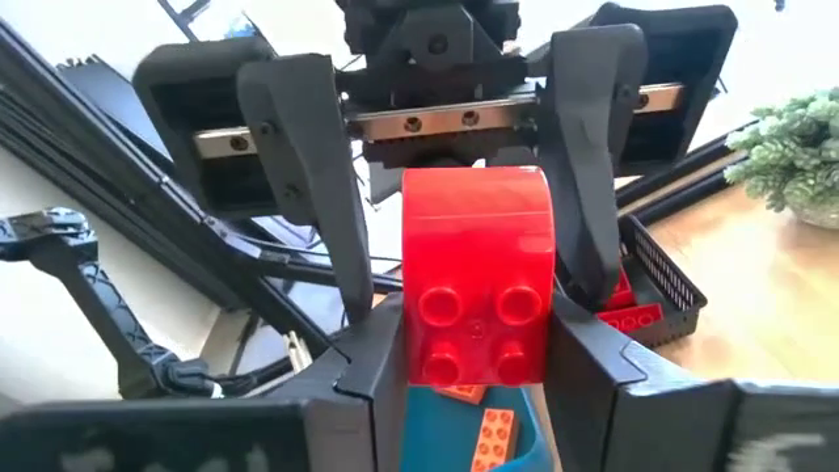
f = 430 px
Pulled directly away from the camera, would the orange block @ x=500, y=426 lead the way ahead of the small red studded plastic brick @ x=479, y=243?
yes
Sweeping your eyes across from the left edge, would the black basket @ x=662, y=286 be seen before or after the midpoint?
after
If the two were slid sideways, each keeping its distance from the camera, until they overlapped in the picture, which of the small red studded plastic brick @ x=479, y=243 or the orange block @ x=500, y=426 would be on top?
the small red studded plastic brick
